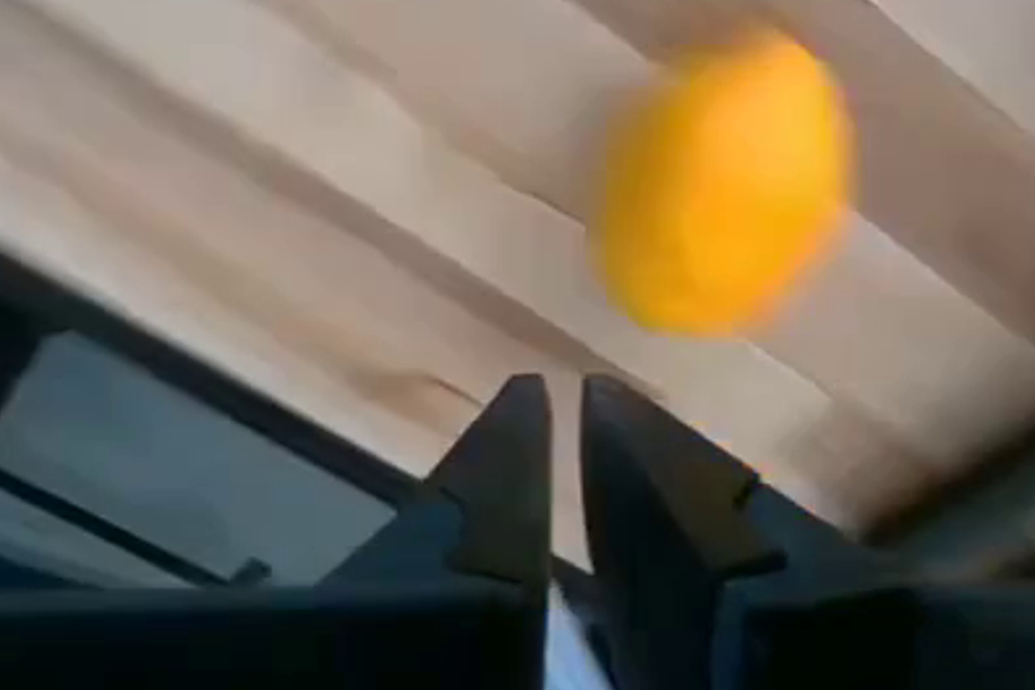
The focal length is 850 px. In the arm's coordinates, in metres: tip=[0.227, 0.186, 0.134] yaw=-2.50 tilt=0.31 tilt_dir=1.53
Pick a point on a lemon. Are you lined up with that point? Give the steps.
Lemon: pixel (722, 181)
Where the gripper would land: (641, 40)
Error right in the picture ≈ 0.023 m
Error up in the picture ≈ -0.019 m
Picture right, in the arm's axes = (cos(yaw), sin(yaw)) = (cos(-2.50), sin(-2.50)) = (-0.801, -0.598)
Picture up, in the arm's axes = (-sin(yaw), cos(yaw)) = (0.598, -0.801)
Move = error right * picture right + error up * picture up = 0.023 * (-0.801, -0.598) + (-0.019) * (0.598, -0.801) = (-0.030, 0.001) m
New position = tip + move = (0.227, 0.186) + (-0.030, 0.001) = (0.197, 0.187) m
Distance to move = sqrt((-0.030)^2 + 0.001^2) = 0.030 m
Lined up (within 0.02 m)? 0.030 >= 0.02, so no
